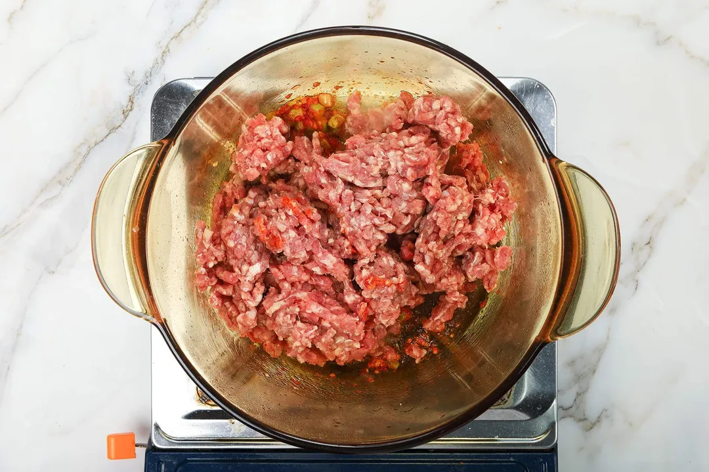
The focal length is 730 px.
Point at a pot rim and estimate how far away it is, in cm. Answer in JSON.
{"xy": [451, 421], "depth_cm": 41.1}
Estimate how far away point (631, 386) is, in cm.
57.7
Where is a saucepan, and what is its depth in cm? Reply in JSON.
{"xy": [488, 323], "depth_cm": 46.0}
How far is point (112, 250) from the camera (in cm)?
41.9
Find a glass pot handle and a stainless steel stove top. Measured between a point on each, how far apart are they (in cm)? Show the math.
Glass pot handle: at (583, 250), depth ≈ 41.0 cm
Stainless steel stove top: at (227, 432), depth ≈ 50.9 cm
Difference across the image ≈ 25.1 cm
Depth difference = 50.9 − 41.0 = 9.9 cm
Distance = √(difference across the image² + depth difference²) = √(25.1² + 9.9²) = 27.0 cm
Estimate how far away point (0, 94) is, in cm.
57.9
